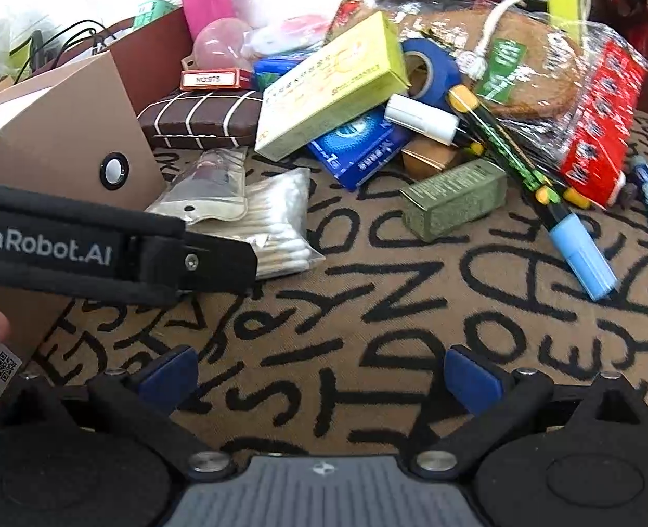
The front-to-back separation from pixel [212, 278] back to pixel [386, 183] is twelve centimetres.
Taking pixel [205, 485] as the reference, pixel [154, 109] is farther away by twenty-eight centimetres.
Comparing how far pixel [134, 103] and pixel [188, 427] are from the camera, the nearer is pixel [188, 427].
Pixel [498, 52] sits nineteen centimetres from the camera.
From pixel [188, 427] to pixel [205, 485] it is eleven centimetres.
